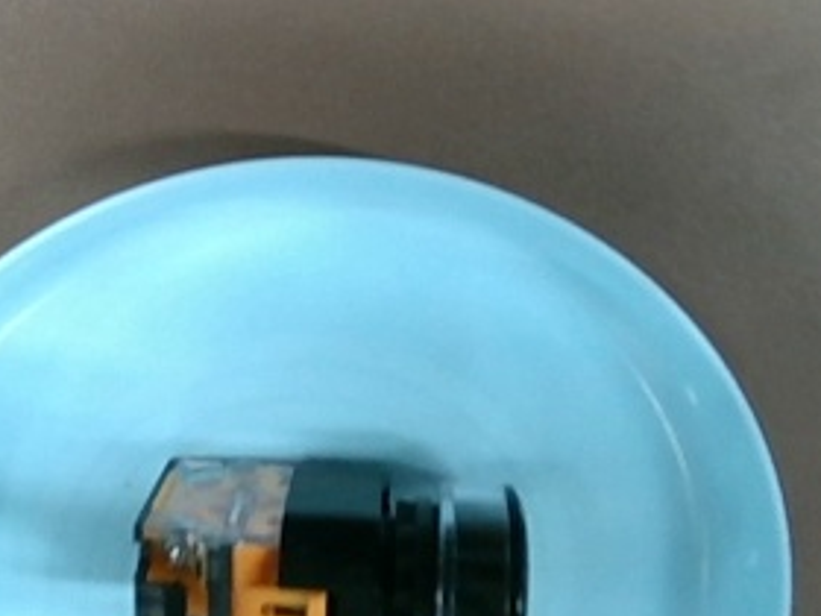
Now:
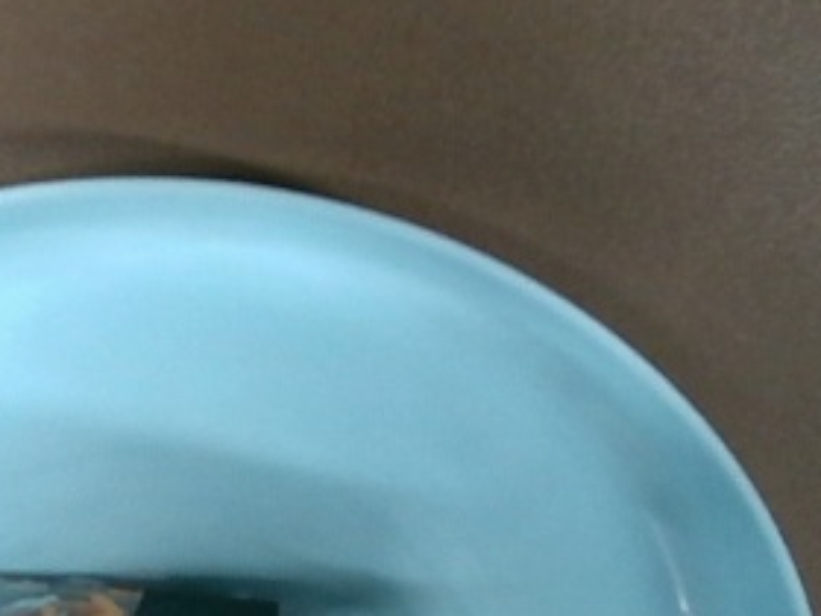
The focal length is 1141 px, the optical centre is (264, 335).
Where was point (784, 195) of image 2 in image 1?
[743, 171]
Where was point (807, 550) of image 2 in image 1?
[772, 435]
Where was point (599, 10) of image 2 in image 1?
[610, 44]
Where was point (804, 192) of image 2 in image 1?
[757, 169]
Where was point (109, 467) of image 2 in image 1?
[268, 374]
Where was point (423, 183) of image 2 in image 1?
[490, 166]
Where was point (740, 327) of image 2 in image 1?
[716, 267]
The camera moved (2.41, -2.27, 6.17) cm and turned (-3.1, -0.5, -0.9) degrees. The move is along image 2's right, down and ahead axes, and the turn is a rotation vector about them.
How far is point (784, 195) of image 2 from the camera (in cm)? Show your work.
Match in image 1: (743, 171)
Lens distortion: small
Without the rotation = (743, 171) rotated by (3.1, 0.5, 0.9) degrees = (762, 114)
Shift in y = 114 − 195 = -81 px
Pixels from centre = 114 − 335 = -221 px
Depth = (focal length × move down − pixels from centre × move ahead) / shift = (1141 × (-2.27) − (-221) × 6.17) / (-81) = (-2590.07 − (-1363.57)) / (-81) = -1226.5 / (-81) = 15.1 cm
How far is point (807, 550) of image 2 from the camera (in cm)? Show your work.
Match in image 1: (772, 435)
Lens distortion: small
Without the rotation = (772, 435) rotated by (3.1, 0.5, 0.9) degrees = (781, 381)
Shift in y = 381 − 550 = -169 px
Pixels from centre = 381 − 335 = 46 px
Depth = (focal length × move down − pixels from centre × move ahead) / shift = (1141 × (-2.27) − 46 × 6.17) / (-169) = (-2590.07 − 283.82) / (-169) = -2873.89 / (-169) = 17.0 cm
